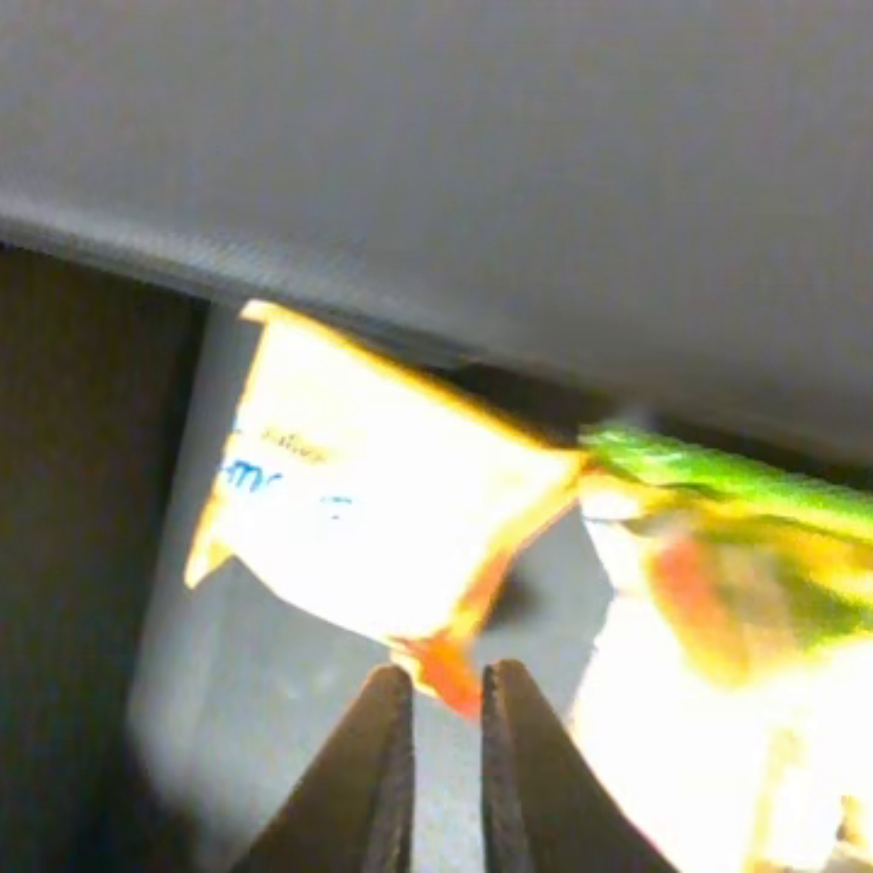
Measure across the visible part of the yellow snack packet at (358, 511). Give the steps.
Physical size ≈ 4.7 cm
Opposite edges: (312, 612), (421, 377)
Size in the image = √((421 − 312)² + (612 − 377)²) = 259 px
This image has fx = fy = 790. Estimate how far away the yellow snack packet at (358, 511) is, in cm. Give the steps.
Depth = focal length × physical size / size in the image = 790 × 4.7 / 259 = 14.3 cm
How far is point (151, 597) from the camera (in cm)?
19.1
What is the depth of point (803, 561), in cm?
12.4
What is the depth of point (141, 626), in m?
0.19
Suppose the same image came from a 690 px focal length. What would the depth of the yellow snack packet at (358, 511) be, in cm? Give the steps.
Depth = focal length × physical size / size in the image = 690 × 4.7 / 259 = 12.5 cm
